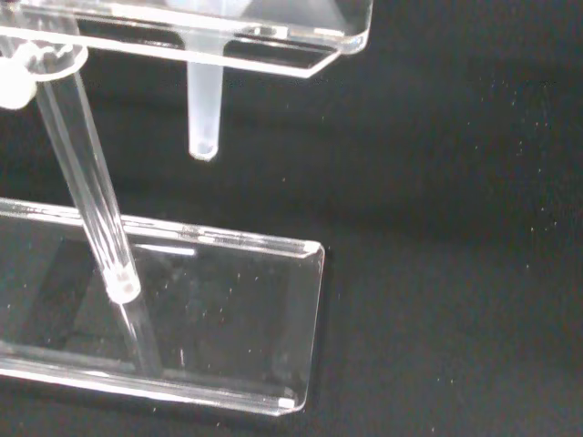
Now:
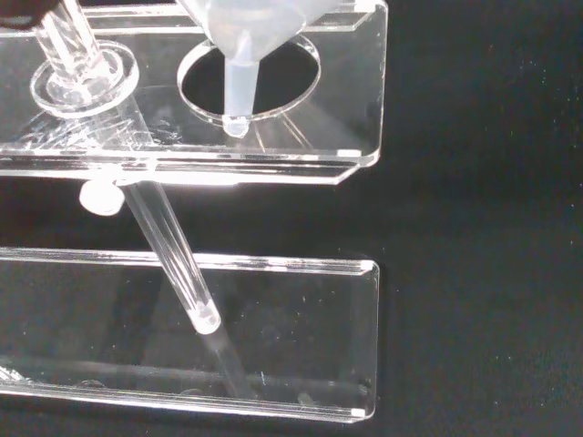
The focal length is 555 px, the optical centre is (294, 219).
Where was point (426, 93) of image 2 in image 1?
[389, 85]
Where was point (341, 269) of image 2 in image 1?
[282, 249]
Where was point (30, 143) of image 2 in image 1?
out of view
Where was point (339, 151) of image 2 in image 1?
[316, 29]
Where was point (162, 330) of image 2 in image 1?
[69, 294]
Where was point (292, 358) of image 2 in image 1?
[218, 338]
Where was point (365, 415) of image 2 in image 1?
[294, 407]
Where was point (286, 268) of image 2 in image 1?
[222, 241]
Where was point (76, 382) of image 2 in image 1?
out of view
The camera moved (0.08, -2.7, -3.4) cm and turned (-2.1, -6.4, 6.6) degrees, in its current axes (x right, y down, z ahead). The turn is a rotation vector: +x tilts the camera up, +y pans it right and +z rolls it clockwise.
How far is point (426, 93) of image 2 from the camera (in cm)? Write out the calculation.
Match in image 1: (389, 85)
Lens distortion: small
Without the rotation = (389, 85) rotated by (2.1, 6.4, -6.6) degrees = (437, 46)
Disparity in y = 46 - 93 = -47 px
Pixels from centre = 46 - 219 = -173 px
Depth = (focal length * move down - pixels from centre * move ahead) / disparity = (555 * (-2.7) - (-173) * (-3.4)) / (-47) = (-1498.5 - 588.2) / (-47) = -2086.7 / (-47) = 44.4 cm
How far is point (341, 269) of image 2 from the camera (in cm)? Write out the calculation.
Match in image 1: (282, 249)
Lens distortion: small
Without the rotation = (282, 249) rotated by (2.1, 6.4, -6.6) degrees = (346, 226)
Disparity in y = 226 - 269 = -43 px
Pixels from centre = 226 - 219 = 7 px
Depth = (focal length * move down - pixels from centre * move ahead) / disparity = (555 * (-2.7) - 7 * (-3.4)) / (-43) = (-1498.5 - (-23.8)) / (-43) = -1474.7 / (-43) = 34.3 cm
